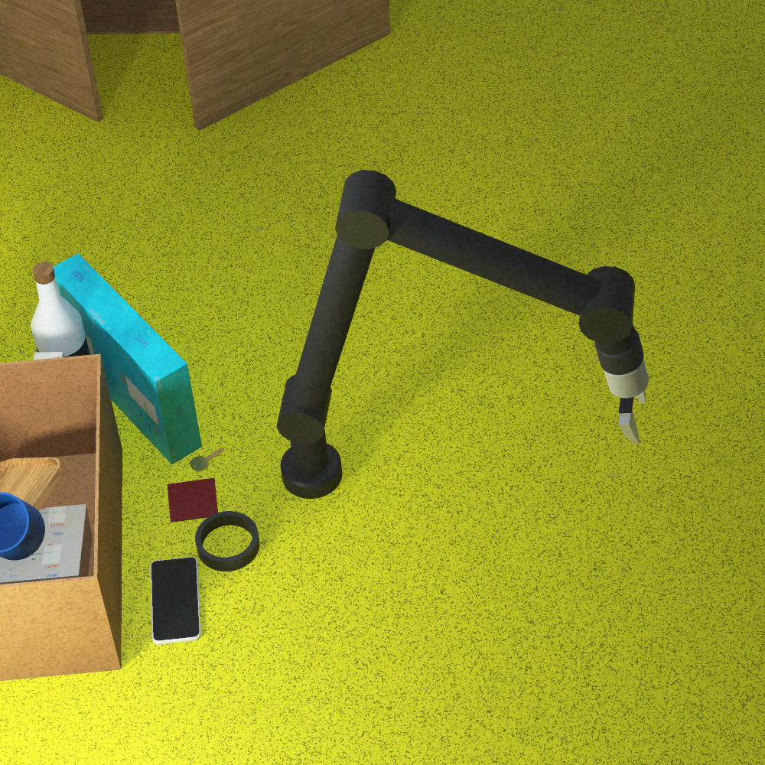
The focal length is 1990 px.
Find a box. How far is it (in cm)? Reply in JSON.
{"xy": [134, 361], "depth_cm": 291.9}
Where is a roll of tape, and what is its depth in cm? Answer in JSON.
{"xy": [223, 521], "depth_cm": 294.2}
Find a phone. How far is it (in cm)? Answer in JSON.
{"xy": [175, 600], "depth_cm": 285.6}
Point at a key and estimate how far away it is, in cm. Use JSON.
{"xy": [203, 460], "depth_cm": 303.0}
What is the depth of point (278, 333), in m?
3.20
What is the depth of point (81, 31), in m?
3.40
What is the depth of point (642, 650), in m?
2.77
